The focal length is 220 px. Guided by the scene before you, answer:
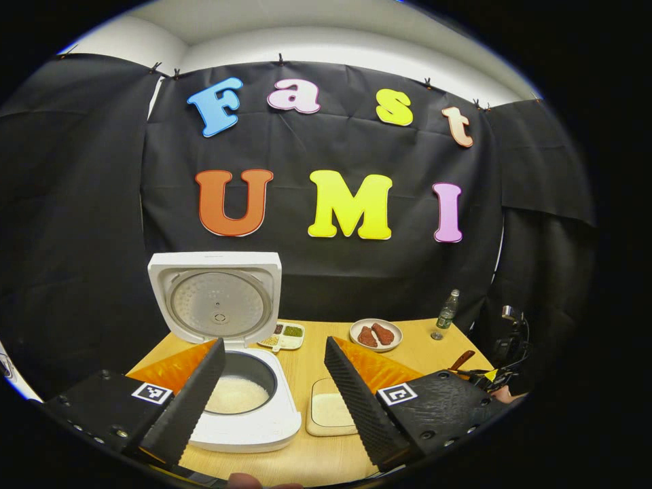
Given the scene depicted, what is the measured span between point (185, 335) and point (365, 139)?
938 mm

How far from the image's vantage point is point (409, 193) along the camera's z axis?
83.8 cm

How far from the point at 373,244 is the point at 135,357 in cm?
118.0

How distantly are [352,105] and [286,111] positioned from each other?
28.0cm

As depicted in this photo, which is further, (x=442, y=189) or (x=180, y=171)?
(x=442, y=189)

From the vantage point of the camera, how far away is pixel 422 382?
7.2 cm

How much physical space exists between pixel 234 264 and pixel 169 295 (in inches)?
5.57

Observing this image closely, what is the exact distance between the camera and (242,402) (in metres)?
0.301

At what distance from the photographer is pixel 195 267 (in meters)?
0.287

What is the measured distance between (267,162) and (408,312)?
0.946m

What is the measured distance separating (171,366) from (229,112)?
971 millimetres

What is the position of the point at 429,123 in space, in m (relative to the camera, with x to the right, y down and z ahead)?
(0.512, -0.615, 0.770)

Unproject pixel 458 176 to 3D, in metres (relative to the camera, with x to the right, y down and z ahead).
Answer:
(0.616, -0.342, 0.806)

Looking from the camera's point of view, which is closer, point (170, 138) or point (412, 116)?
point (170, 138)

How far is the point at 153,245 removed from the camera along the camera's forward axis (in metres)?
0.697

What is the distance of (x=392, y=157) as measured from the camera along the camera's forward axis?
807 millimetres

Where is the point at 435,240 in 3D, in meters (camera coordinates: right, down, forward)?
(0.481, -0.020, 0.860)

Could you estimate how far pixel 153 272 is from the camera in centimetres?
25.7

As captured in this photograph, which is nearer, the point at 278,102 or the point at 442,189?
the point at 278,102

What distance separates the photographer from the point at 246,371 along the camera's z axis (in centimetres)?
37.6

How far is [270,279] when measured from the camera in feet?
1.131
